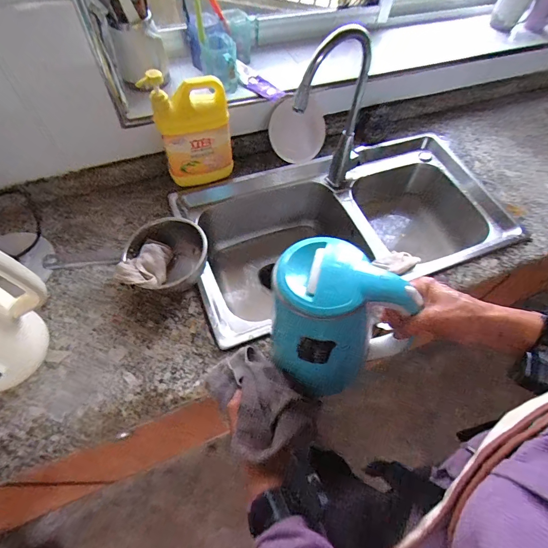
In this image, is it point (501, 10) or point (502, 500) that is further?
point (501, 10)

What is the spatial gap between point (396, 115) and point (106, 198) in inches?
31.97

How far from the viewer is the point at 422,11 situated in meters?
1.057

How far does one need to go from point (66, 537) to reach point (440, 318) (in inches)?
54.03

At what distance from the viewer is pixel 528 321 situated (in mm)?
350

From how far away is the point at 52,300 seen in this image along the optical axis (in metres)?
0.655

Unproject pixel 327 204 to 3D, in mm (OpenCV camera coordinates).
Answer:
(149, -190, 928)

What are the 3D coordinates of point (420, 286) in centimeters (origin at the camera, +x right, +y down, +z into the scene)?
(17.6, 1.6, 39.4)

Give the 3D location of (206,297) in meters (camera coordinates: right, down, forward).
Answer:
(-0.130, 0.046, 0.651)

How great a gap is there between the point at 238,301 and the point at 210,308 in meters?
0.290

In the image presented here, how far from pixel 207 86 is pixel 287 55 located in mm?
339

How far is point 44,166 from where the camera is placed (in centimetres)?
76.5

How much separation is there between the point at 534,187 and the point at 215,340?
3.142ft

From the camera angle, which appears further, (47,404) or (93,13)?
(93,13)

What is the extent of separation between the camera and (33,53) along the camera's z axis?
2.082 ft

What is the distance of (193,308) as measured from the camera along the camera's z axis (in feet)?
2.132

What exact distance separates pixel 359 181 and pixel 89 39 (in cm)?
66.2

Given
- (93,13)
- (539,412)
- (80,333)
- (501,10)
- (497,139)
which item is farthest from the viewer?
(501,10)

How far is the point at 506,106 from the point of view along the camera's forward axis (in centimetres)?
110.7

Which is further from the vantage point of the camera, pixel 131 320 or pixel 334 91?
pixel 334 91

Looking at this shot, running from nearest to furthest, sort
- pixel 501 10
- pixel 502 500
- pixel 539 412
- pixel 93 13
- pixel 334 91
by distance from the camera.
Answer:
pixel 502 500 < pixel 539 412 < pixel 93 13 < pixel 334 91 < pixel 501 10

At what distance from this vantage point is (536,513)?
0.194m

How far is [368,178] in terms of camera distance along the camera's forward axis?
3.032 feet
